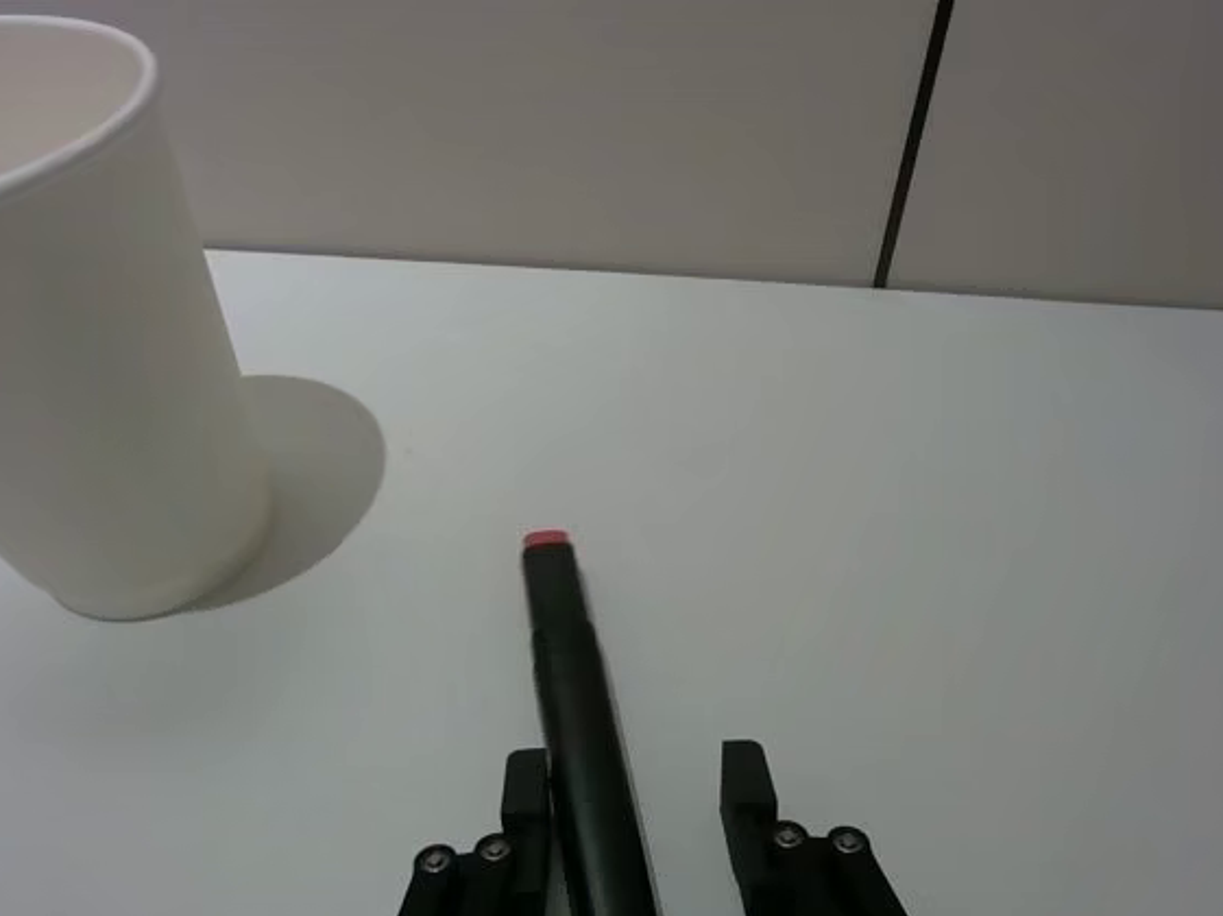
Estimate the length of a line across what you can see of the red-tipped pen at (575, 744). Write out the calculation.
Actual span ≈ 1.4 cm
Edge pixels: (549, 749), (620, 738)
Apparent span = √((620 - 549)² + (749 - 738)²) = 72 px
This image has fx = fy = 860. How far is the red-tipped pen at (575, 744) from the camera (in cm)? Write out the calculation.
Depth = focal length × actual span / apparent span = 860 × 1.4 / 72 = 16.7 cm
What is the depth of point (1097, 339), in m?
0.284
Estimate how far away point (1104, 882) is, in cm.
18.0
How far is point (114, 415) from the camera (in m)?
0.181
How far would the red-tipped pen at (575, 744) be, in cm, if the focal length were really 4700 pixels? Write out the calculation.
Depth = focal length × actual span / apparent span = 4700 × 1.4 / 72 = 91.4 cm
